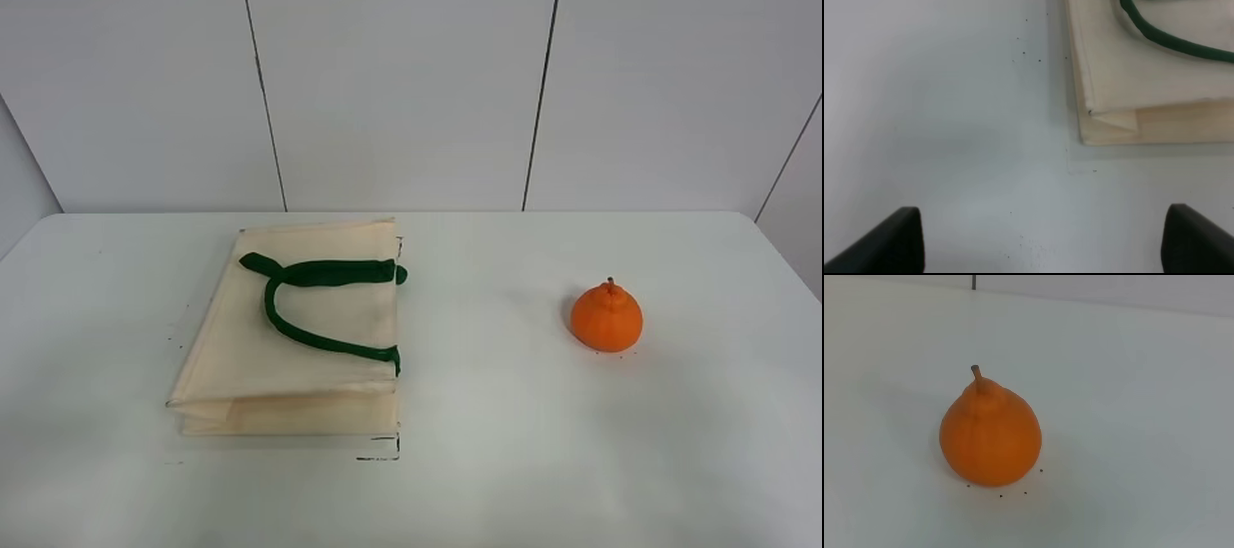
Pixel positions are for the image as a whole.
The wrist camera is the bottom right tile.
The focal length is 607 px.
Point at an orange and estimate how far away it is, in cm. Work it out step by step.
Pixel: (989, 438)
Edges: (949, 409), (1032, 469)
Apparent span = sqrt((1032 - 949)**2 + (469 - 409)**2) = 102 px
Real span ~ 8.0 cm
Distance from the camera = focal length * real span / apparent span = 607 * 8.0 / 102 = 47.6 cm
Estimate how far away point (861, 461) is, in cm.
51.5
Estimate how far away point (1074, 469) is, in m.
0.519
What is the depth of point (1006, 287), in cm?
69.2
